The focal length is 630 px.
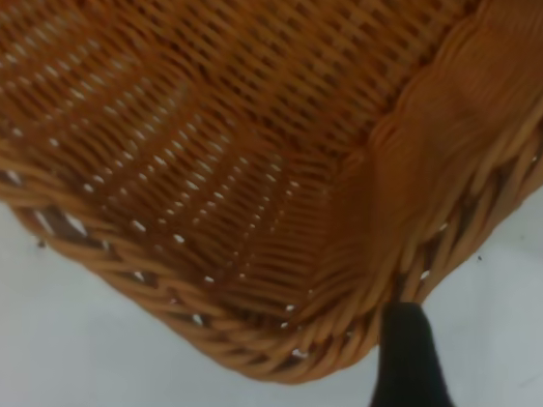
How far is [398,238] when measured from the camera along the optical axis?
16.2 cm

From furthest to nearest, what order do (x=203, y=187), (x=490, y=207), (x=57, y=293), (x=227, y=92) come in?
(x=57, y=293) → (x=227, y=92) → (x=203, y=187) → (x=490, y=207)

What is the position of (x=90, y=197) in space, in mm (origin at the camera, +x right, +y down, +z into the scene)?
(-53, -2, 187)

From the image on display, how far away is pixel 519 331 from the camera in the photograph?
24.9 centimetres

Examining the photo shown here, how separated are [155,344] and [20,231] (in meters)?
0.082

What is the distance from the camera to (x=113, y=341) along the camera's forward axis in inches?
11.86

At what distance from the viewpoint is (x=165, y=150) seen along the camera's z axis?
21.9cm

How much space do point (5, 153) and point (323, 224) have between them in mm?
99

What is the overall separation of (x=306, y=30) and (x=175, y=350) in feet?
0.511

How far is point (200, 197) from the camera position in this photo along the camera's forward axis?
21.4 centimetres

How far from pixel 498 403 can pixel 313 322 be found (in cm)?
13.3

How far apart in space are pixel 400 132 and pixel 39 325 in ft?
0.658

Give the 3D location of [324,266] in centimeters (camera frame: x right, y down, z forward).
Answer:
(1.6, 1.9, 18.8)

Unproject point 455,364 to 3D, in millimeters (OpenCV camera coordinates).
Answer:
(76, 66, 260)

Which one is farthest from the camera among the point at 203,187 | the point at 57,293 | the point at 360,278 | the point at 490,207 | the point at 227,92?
the point at 57,293

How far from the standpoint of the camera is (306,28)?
234 mm

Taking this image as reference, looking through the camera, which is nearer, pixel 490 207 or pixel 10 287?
pixel 490 207

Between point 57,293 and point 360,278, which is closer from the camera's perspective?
point 360,278

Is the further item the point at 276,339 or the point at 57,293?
the point at 57,293

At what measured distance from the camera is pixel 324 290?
17.6 centimetres

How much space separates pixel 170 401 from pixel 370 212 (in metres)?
0.162

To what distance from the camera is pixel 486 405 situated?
26.1 cm

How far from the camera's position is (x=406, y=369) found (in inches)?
3.90
